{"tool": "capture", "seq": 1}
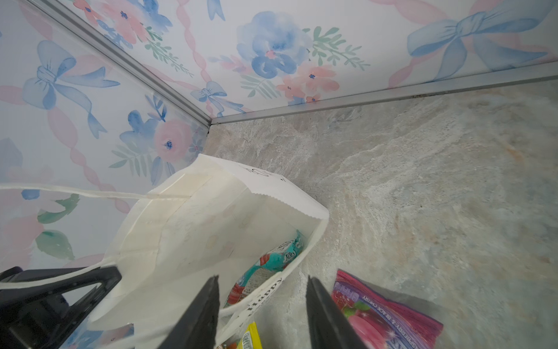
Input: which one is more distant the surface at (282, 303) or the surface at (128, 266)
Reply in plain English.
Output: Seen from the camera, of the surface at (282, 303) and the surface at (128, 266) the further one is the surface at (282, 303).
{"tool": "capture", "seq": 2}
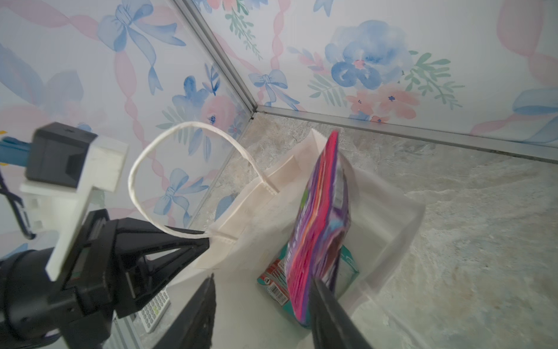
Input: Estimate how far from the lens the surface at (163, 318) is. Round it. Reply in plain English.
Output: The scene depth at the surface at (163, 318) is 49 centimeters.
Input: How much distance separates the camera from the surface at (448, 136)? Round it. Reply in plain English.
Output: Relative to the camera, the surface at (448, 136) sits at a depth of 42 centimeters.
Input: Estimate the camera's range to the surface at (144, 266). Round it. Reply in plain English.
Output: The z-distance from the camera to the surface at (144, 266) is 17 centimeters.
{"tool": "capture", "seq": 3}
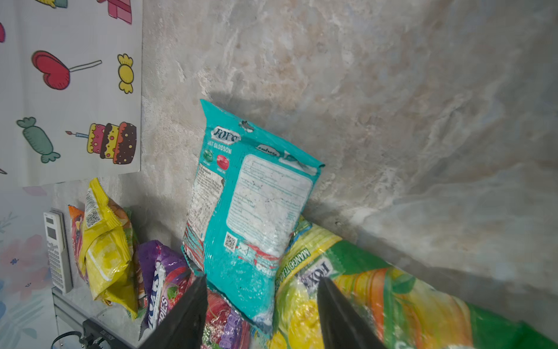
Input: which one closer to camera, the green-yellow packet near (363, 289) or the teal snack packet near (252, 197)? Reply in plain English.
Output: Of the green-yellow packet near (363, 289) and the teal snack packet near (252, 197), the shallower in depth is the green-yellow packet.
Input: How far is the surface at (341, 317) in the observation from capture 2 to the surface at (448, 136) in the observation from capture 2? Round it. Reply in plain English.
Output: The distance of the surface at (341, 317) in the observation from capture 2 from the surface at (448, 136) in the observation from capture 2 is about 49 centimeters.
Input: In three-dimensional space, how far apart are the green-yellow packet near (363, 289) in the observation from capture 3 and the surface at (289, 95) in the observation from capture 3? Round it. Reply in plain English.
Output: Going straight from the green-yellow packet near (363, 289) in the observation from capture 3 to the surface at (289, 95) in the observation from capture 3 covers 14 centimeters.
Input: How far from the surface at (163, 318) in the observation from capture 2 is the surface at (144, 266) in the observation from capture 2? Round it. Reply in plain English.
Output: The distance separating the surface at (144, 266) in the observation from capture 2 and the surface at (163, 318) in the observation from capture 2 is roughly 46 centimeters.
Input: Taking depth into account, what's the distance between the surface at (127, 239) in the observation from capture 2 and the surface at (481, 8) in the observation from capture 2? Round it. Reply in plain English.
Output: As the crow flies, the surface at (127, 239) in the observation from capture 2 to the surface at (481, 8) in the observation from capture 2 is 47 centimeters.
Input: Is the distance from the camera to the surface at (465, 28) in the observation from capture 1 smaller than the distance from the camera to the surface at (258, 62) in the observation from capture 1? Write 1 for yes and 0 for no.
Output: 1
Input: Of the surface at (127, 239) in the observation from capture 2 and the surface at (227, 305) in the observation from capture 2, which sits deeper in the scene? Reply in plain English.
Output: As for the surface at (127, 239) in the observation from capture 2 and the surface at (227, 305) in the observation from capture 2, the farther away is the surface at (227, 305) in the observation from capture 2.
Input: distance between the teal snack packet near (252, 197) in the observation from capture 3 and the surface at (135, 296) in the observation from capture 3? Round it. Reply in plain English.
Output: The straight-line distance between the teal snack packet near (252, 197) in the observation from capture 3 and the surface at (135, 296) in the observation from capture 3 is 23 centimeters.
